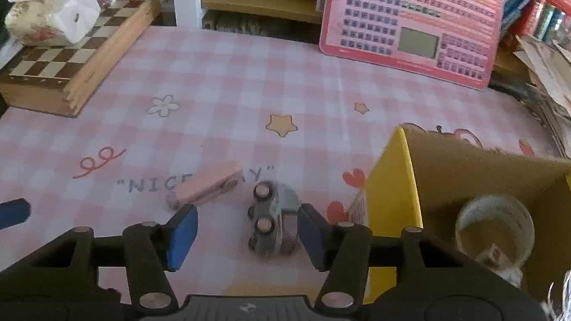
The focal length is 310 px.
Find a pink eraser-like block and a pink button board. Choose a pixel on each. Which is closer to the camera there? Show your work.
Pink eraser-like block: pixel (208, 184), depth ≈ 26.4 cm
Pink button board: pixel (413, 6), depth ≈ 38.6 cm
Comparison: 26.4 < 38.6
Closer: pink eraser-like block
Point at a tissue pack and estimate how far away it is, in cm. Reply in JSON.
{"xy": [52, 14], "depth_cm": 31.1}
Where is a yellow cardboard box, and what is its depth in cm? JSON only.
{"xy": [393, 193], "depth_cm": 18.0}
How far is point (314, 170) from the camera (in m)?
0.304
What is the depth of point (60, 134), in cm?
32.5
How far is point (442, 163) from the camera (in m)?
0.199
